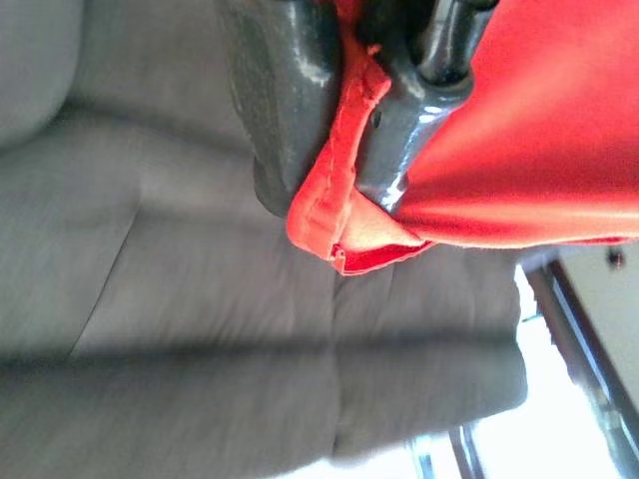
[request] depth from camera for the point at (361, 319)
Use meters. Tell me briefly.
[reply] The distance from the camera to the point at (361, 319) is 0.826 m.
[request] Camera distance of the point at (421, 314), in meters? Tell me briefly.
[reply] In camera coordinates, the point at (421, 314) has a depth of 0.899 m.
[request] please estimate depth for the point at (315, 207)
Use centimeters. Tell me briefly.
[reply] From where the picture was taken, the point at (315, 207) is about 7.0 cm away.
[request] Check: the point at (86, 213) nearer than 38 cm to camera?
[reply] No.
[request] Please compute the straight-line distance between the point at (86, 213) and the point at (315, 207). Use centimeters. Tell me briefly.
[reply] The distance separating the point at (86, 213) and the point at (315, 207) is roughly 53.8 cm.
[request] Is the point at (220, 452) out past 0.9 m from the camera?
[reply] No.
